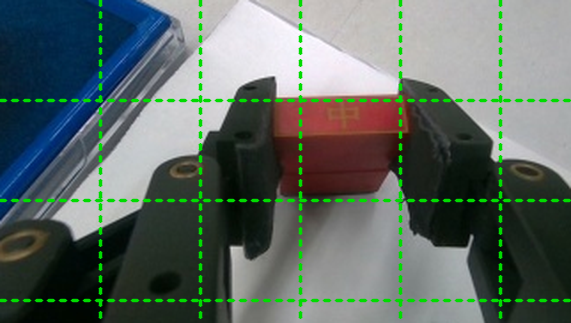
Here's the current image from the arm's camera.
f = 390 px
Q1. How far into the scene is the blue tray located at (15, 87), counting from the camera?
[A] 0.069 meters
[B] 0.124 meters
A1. B

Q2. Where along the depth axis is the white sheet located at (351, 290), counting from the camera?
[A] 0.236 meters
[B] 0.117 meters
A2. B

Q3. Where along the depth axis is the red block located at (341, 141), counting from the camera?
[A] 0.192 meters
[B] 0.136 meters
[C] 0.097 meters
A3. C

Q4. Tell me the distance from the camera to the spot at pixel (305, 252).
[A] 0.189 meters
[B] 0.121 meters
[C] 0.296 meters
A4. B

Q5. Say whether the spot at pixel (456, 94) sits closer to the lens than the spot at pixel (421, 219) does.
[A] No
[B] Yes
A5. A

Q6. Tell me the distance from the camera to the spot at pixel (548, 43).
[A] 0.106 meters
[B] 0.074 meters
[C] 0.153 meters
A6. C

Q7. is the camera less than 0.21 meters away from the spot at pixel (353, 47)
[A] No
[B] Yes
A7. B

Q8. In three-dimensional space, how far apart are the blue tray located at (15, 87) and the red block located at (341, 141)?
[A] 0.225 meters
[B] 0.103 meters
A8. B

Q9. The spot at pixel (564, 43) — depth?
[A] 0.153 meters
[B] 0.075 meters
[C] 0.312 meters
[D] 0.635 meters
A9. A

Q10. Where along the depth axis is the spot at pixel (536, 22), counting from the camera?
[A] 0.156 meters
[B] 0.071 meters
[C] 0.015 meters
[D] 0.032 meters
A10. A

